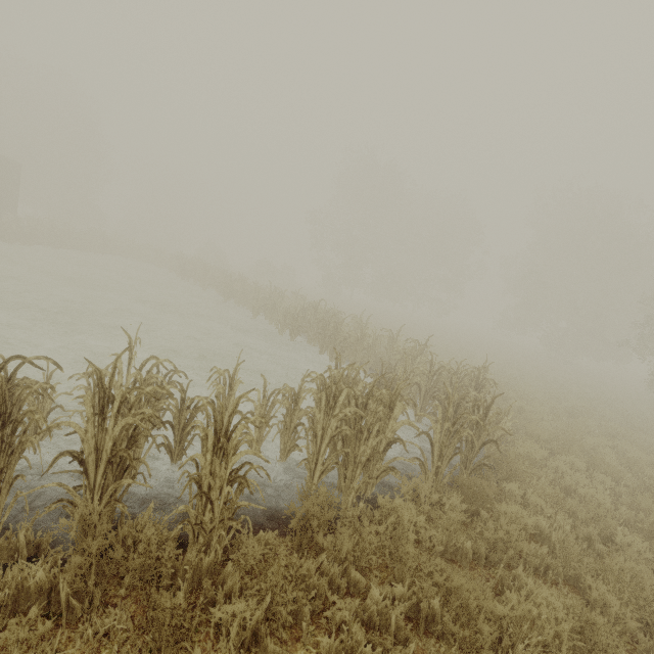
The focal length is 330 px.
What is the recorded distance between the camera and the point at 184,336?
12125 mm

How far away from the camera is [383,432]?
16.8 feet

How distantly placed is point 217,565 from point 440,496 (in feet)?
11.4

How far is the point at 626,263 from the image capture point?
28.2 m

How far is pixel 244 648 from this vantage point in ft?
8.72

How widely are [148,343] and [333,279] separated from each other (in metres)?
28.0

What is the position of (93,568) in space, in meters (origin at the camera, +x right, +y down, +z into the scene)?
(-1.83, 1.89, 2.56)

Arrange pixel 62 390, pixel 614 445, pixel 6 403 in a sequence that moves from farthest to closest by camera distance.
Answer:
pixel 614 445, pixel 62 390, pixel 6 403

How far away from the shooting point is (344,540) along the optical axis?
3592 millimetres

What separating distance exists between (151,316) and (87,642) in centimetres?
1295

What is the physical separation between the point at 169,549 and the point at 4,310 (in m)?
12.1

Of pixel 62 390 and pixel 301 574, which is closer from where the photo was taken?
pixel 301 574

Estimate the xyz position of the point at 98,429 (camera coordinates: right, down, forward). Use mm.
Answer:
(-2251, 1012, 3223)

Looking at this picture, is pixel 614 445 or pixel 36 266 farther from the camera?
pixel 36 266

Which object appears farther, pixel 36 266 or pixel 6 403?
pixel 36 266

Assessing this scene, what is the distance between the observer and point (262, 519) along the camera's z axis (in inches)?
166

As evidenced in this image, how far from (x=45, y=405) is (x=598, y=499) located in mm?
9393

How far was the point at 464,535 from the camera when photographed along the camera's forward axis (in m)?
4.25

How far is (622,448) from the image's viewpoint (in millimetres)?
9453

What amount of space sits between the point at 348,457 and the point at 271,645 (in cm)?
235

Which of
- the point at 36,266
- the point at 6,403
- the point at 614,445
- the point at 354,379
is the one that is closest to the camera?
the point at 6,403
